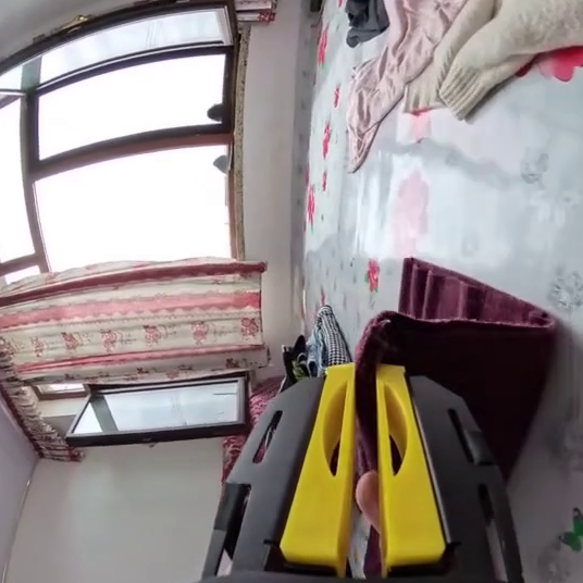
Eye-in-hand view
2 m — is pixel <123, 285> closer than that to the camera? Reply YES or NO. YES
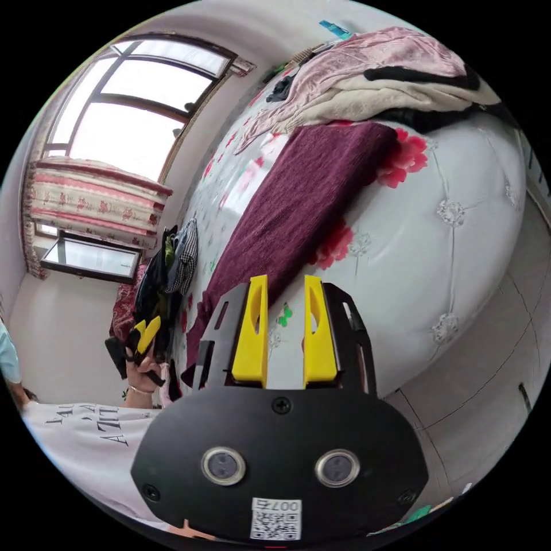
0.071 m — is pixel <348, 243> closer than that to the camera? Reply YES or NO. NO
